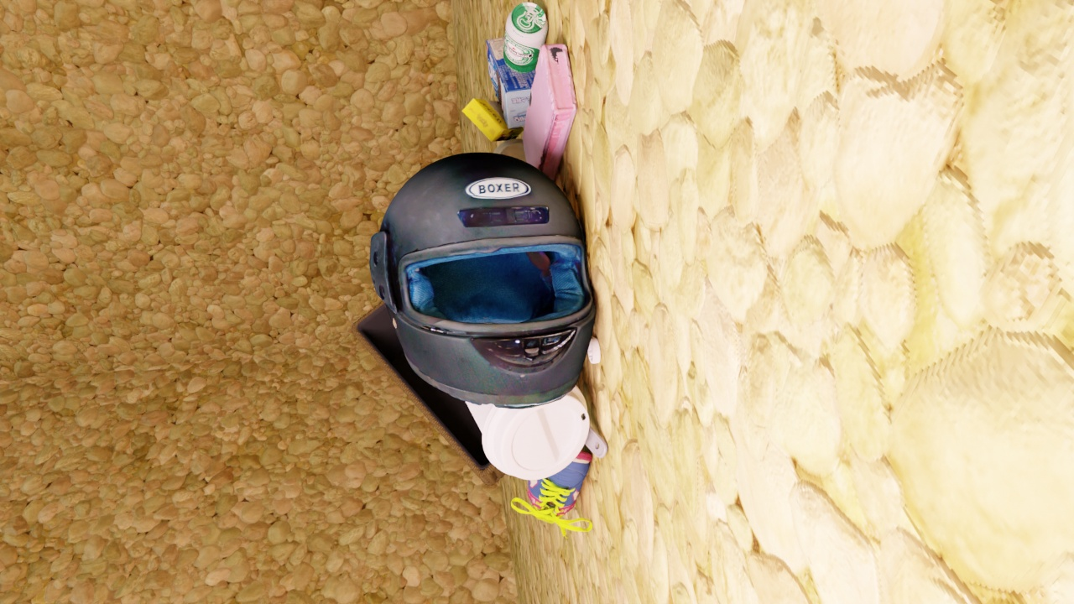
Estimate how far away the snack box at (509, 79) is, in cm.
113.5
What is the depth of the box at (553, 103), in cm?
96.1
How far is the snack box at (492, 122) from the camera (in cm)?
111.8
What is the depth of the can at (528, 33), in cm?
99.8
